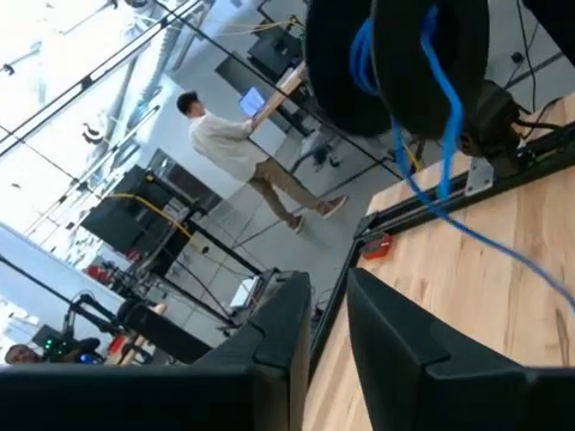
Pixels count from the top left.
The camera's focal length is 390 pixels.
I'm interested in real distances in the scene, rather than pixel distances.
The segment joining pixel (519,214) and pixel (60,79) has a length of 424 cm.
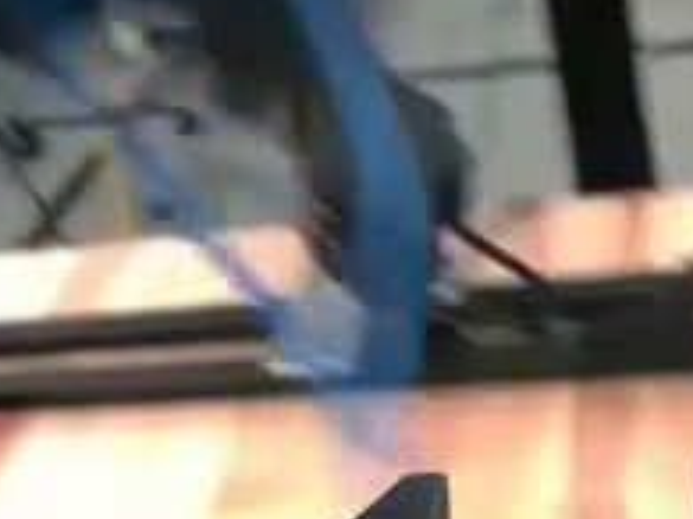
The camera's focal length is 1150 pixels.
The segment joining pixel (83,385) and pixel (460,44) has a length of 210 cm.
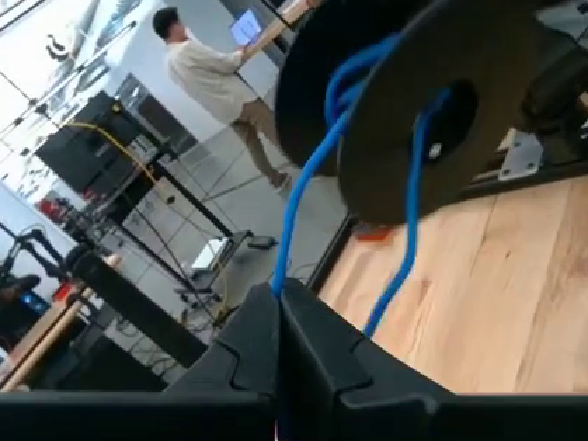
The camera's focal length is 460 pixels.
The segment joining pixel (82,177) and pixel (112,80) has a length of 271 cm.
